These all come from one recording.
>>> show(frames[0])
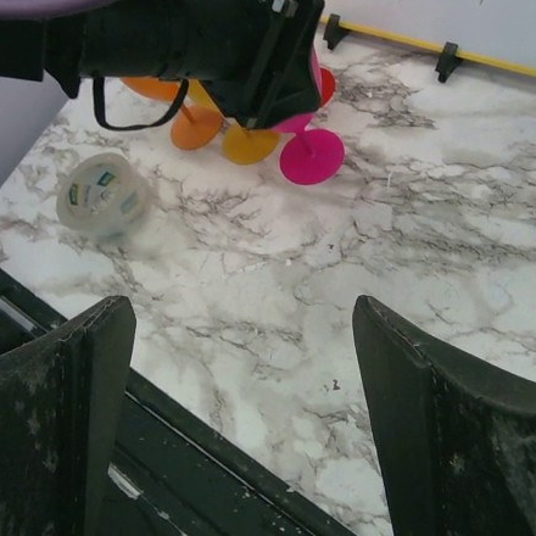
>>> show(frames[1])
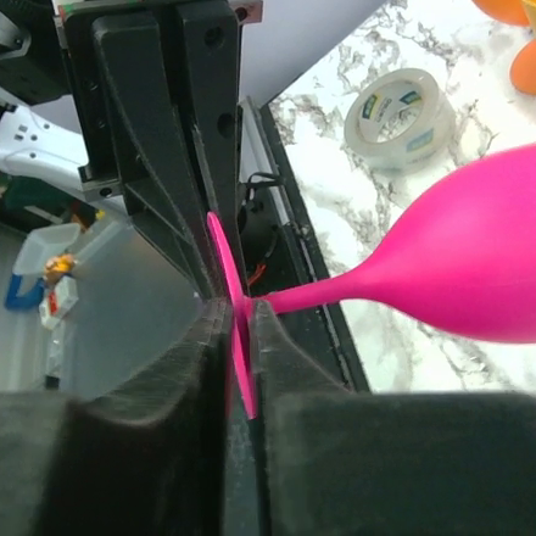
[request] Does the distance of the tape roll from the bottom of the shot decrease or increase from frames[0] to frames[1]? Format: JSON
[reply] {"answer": "increase"}
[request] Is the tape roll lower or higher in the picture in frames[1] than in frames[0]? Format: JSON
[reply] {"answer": "higher"}
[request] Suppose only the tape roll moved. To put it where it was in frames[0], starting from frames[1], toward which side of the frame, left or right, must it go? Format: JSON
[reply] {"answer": "left"}
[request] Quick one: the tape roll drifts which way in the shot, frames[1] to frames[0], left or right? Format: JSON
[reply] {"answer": "left"}
